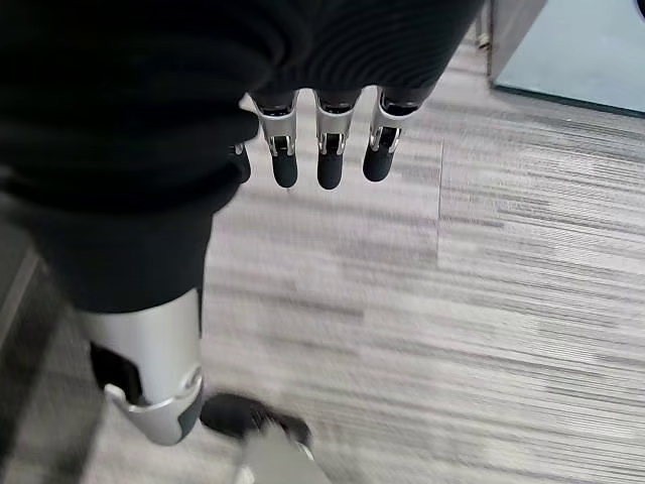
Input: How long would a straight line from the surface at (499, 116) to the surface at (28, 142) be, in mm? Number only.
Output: 858
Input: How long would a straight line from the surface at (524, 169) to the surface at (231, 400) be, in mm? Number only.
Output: 723
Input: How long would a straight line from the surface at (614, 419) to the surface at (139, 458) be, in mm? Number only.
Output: 766
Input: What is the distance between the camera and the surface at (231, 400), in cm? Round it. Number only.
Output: 50
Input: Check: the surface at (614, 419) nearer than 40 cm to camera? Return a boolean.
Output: False
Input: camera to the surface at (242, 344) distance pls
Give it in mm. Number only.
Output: 548
